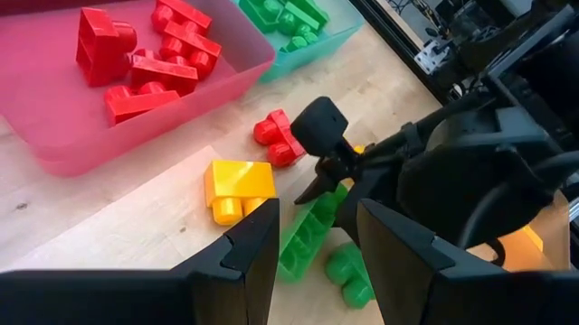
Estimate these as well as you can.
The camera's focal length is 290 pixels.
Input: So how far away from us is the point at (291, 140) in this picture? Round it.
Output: Around 0.35 metres.
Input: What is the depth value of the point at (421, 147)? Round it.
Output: The point at (421, 147) sits about 0.23 metres away.
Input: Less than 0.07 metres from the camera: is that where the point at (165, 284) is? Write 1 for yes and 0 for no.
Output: 1
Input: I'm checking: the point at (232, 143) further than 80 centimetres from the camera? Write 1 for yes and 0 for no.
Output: 0
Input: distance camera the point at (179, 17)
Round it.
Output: Depth: 0.35 metres.
